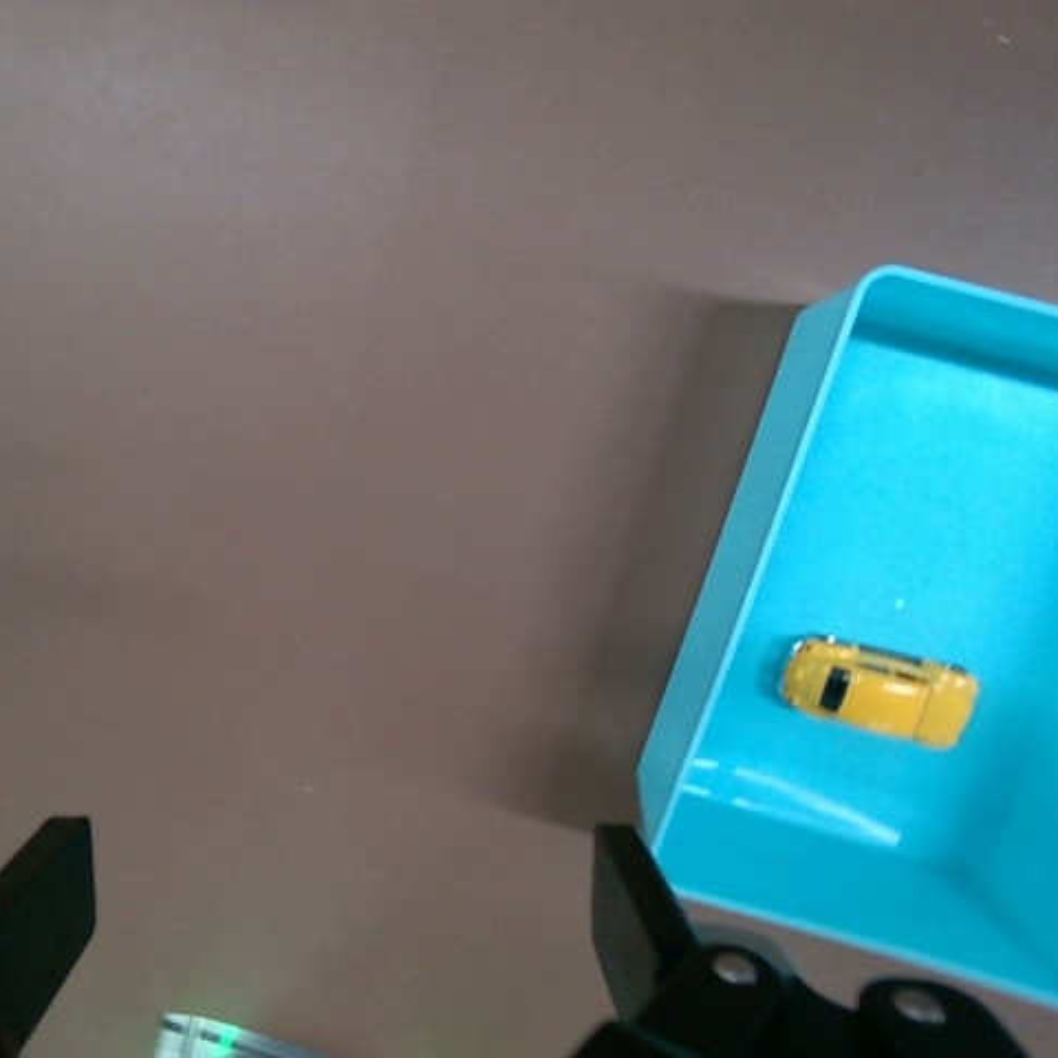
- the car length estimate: 10.5 cm
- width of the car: 4.5 cm
